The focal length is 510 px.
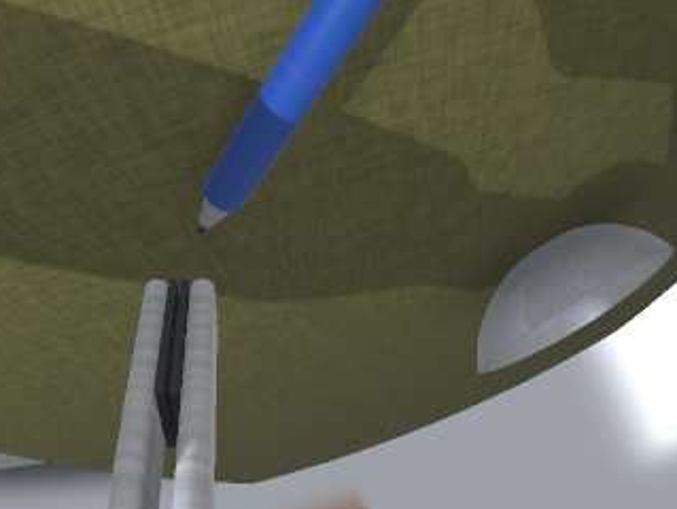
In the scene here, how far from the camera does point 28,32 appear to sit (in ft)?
0.233

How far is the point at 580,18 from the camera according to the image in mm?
124

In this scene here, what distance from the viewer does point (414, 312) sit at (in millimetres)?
296

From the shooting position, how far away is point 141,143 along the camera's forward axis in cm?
10.6

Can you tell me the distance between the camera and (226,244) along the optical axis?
15.7cm

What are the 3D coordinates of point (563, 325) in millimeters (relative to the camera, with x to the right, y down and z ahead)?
(165, 56, 353)

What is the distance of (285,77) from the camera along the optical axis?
9.4 centimetres

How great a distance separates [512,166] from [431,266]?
7.0 cm

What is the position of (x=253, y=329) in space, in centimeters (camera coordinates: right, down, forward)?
(-3.7, 3.4, 22.9)

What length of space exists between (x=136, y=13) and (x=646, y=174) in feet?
0.939

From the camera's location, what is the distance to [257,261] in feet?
0.569

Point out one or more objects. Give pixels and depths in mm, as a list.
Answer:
- bowl (561, 285): 243 mm

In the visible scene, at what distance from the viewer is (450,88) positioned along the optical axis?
129 mm
